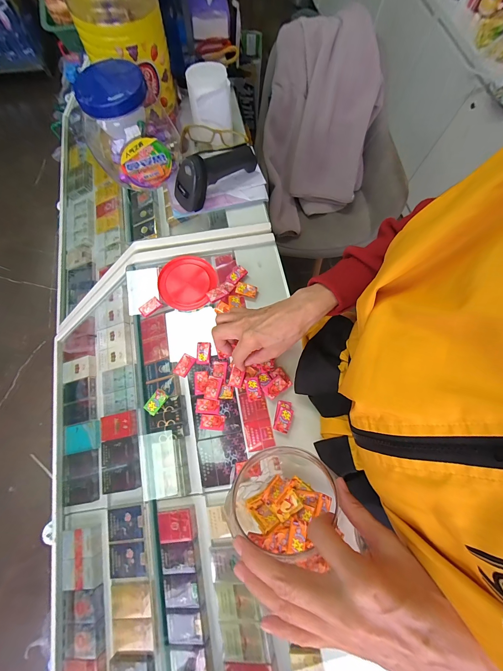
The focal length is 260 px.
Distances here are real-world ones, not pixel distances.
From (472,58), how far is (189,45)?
1.116 metres

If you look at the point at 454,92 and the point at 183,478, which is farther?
the point at 454,92

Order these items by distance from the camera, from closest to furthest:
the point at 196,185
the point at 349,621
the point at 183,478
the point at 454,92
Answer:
the point at 349,621 → the point at 196,185 → the point at 183,478 → the point at 454,92

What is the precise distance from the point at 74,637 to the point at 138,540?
8.00 inches

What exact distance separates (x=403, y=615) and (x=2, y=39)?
2.746 meters

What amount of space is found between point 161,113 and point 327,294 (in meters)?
0.482

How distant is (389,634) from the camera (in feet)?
0.550

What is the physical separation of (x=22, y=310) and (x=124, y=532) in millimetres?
1295

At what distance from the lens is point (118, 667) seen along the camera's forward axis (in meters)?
0.489

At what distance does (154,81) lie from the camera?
462 millimetres

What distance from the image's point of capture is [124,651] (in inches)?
19.55

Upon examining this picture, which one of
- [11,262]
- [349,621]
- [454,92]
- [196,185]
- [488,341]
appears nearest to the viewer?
[488,341]

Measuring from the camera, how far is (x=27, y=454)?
1108mm

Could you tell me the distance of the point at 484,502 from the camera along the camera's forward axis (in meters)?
0.150

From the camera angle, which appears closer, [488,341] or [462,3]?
[488,341]

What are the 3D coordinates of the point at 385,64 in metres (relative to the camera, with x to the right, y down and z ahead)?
(0.567, -1.143, 1.110)

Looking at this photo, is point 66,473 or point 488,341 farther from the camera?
point 66,473

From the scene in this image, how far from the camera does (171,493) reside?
536 mm

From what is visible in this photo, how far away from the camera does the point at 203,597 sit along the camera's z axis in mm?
482

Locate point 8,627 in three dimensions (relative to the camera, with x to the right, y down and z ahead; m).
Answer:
(-0.848, 1.022, 0.919)

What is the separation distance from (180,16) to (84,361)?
845 millimetres

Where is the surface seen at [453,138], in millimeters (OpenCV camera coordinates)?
(771, -752, 1002)

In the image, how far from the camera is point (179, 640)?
0.469 m
